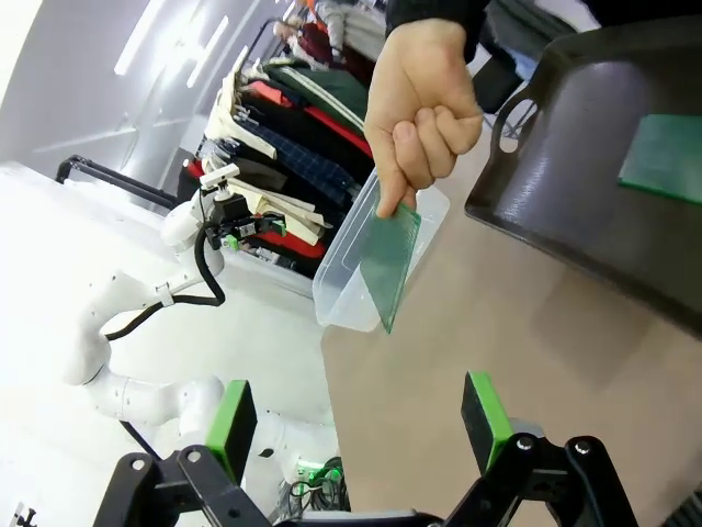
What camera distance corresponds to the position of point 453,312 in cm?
53.8

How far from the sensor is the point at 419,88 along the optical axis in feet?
0.884

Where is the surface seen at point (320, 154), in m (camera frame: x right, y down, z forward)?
(-0.139, -0.529, 1.723)

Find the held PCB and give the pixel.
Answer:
[394, 265]

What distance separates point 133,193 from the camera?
199.8 cm

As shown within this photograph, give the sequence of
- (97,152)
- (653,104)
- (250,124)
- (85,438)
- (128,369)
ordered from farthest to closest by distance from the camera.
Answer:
(97,152) > (85,438) > (128,369) > (250,124) > (653,104)

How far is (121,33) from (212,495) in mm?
3175

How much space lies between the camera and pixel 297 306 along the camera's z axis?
2071 mm

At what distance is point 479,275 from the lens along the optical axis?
51.7 centimetres

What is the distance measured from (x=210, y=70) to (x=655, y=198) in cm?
613.2

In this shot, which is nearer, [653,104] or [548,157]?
[653,104]

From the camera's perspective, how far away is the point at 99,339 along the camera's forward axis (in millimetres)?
794

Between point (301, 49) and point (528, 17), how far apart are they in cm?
226.3

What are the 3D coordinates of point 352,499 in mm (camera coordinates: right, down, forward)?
(1, 350, 545)

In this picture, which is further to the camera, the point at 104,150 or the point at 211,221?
the point at 104,150

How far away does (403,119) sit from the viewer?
28.0 centimetres

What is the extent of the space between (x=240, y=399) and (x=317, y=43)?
10.629 ft

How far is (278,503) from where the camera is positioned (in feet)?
3.737
